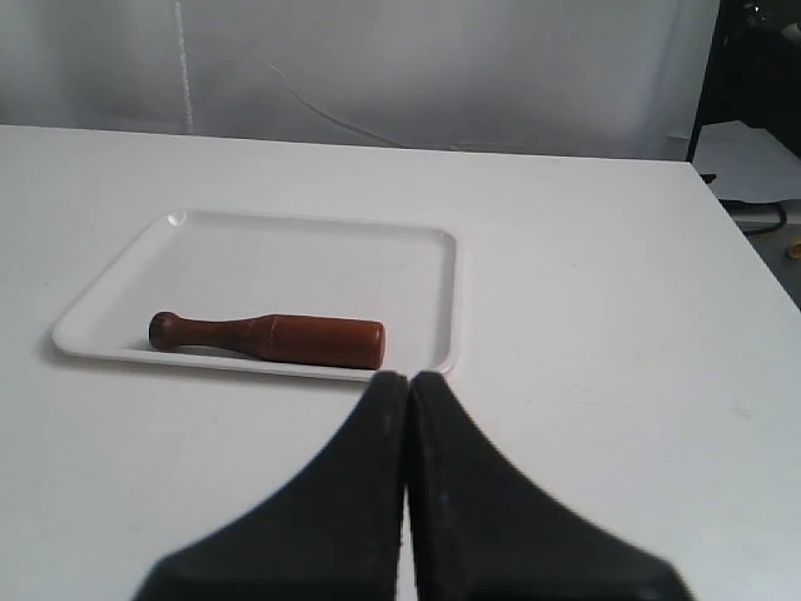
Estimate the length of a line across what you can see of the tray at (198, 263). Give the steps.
Actual span ≈ 26.5 cm
Edges: (95, 281), (457, 308)
Span in the image = √((457 - 95)² + (308 - 281)²) = 363 px
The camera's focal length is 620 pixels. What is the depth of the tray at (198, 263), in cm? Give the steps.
Distance from the camera = focal length × actual span / span in the image = 620 × 26.5 / 363 = 45.3 cm
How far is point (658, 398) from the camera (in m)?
0.382
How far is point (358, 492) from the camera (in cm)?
7.3
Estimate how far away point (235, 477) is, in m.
0.322
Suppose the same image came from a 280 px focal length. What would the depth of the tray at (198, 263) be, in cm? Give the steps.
Distance from the camera = focal length × actual span / span in the image = 280 × 26.5 / 363 = 20.4 cm
